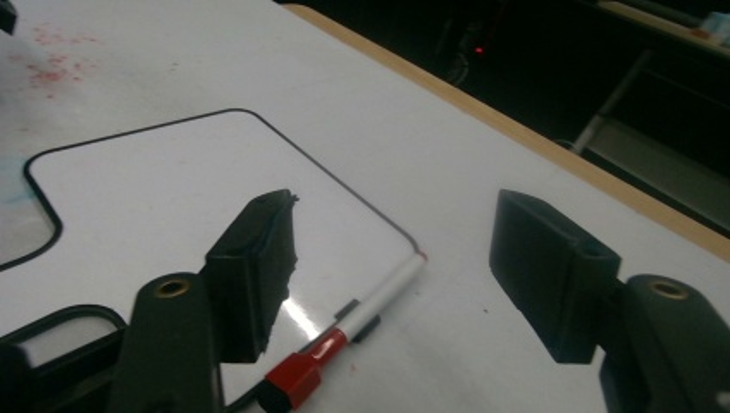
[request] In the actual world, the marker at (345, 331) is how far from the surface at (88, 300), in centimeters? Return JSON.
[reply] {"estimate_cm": 12.0}
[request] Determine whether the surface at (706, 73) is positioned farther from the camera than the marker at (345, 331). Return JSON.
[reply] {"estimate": true}
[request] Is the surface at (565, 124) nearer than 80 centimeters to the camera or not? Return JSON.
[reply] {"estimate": false}
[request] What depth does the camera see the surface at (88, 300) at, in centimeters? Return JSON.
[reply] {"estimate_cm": 17.2}
